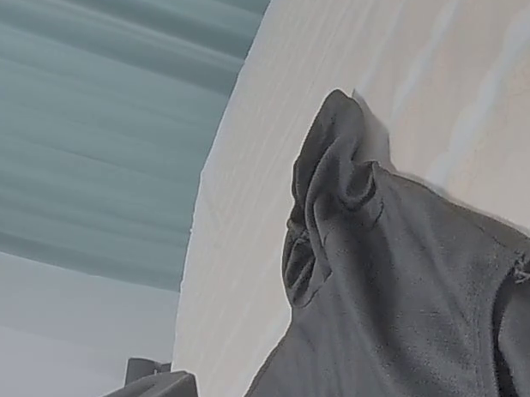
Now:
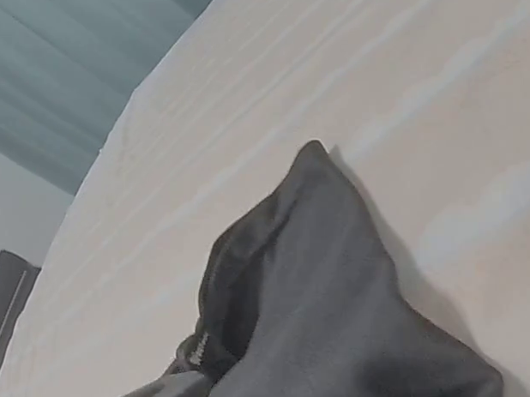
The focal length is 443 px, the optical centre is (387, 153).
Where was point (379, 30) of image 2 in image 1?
[353, 30]
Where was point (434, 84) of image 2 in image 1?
[382, 40]
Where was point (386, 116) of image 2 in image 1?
[366, 69]
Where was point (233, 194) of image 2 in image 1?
hidden
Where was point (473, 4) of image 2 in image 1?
out of view
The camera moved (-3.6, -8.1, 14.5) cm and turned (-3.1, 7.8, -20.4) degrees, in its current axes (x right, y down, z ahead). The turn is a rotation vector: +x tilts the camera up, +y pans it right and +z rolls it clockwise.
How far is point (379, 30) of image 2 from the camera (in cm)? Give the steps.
In image 1: (353, 30)
Lens distortion: small
Without the rotation = (353, 30) rotated by (3.1, -7.8, 20.4) degrees = (343, -13)
Shift in y = -13 − 30 = -43 px
Pixels from centre = -13 − 153 = -166 px
Depth = (focal length × move down − pixels from centre × move ahead) ÷ shift = (443 × (-8.1) − (-166) × 14.5) ÷ (-43) = (-3588.3 − (-2407)) ÷ (-43) = -1181.3 ÷ (-43) = 27.5 cm
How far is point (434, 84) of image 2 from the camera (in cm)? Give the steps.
In image 1: (382, 40)
Lens distortion: small
Without the rotation = (382, 40) rotated by (3.1, -7.8, 20.4) degrees = (367, 9)
Shift in y = 9 − 84 = -75 px
Pixels from centre = 9 − 153 = -144 px
Depth = (focal length × move down − pixels from centre × move ahead) ÷ shift = (443 × (-8.1) − (-144) × 14.5) ÷ (-75) = (-3588.3 − (-2088)) ÷ (-75) = -1500.3 ÷ (-75) = 20.0 cm
